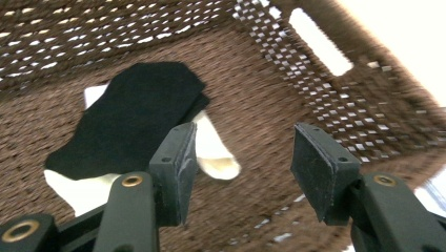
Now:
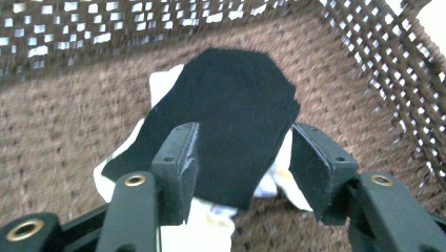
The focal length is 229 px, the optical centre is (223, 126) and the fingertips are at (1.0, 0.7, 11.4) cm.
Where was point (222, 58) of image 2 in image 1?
[146, 69]
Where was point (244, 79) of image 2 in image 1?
[160, 83]
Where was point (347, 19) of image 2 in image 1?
[253, 29]
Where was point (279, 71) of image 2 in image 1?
[192, 74]
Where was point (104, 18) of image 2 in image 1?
[46, 49]
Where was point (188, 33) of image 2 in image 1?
[124, 53]
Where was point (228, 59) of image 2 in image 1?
[150, 69]
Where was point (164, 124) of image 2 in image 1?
[93, 124]
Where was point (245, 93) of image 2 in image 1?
[159, 93]
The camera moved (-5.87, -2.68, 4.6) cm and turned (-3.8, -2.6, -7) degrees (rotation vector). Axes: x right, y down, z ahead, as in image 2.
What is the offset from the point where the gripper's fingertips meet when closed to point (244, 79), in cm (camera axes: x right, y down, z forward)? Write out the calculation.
Match in image 1: (160, 83)
Lens distortion: small
With the camera's turn undone = (160, 83) rotated by (3.8, 2.6, 7) degrees = (177, 61)
Parallax in x = 177 - 244 = -67 px
Pixels from centre = 177 - 223 = -46 px
Depth = (focal length * move right - pixels from centre * move ahead) / parallax = (229 * (-5.87) - (-46) * 4.6) / (-67) = (-1344.23 - (-211.6)) / (-67) = -1132.63 / (-67) = 16.9 cm
Right of the camera = (x - centre x) * depth / focal length = (244 - 223) * 16.9 / 229 = 1.5 cm
Down from the camera = (y - centre y) * depth / focal length = (79 - 126) * 16.9 / 229 = -3.5 cm
From the fingertips = (right, down, depth) - fingertips = (1.5, -3.5, 16.9) - (1.0, 0.7, 11.4) = (0.5, -4.2, 5.5) cm
Between the fingers? no
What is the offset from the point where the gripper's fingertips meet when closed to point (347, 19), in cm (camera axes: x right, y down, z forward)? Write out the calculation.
Match in image 1: (253, 29)
Lens distortion: small
With the camera's turn undone = (253, 29) rotated by (3.8, 2.6, 7) degrees = (278, 15)
Parallax in x = 278 - 347 = -69 px
Pixels from centre = 278 - 223 = 55 px
Depth = (focal length * move right - pixels from centre * move ahead) / parallax = (229 * (-5.87) - 55 * 4.6) / (-69) = (-1344.23 - 253) / (-69) = -1597.23 / (-69) = 23.1 cm
Right of the camera: about 12.7 cm
Down from the camera: about -10.9 cm
From the fingertips = (right, down, depth) - fingertips = (12.7, -10.9, 23.1) - (1.0, 0.7, 11.4) = (11.7, -11.6, 11.7) cm
Between the fingers? no
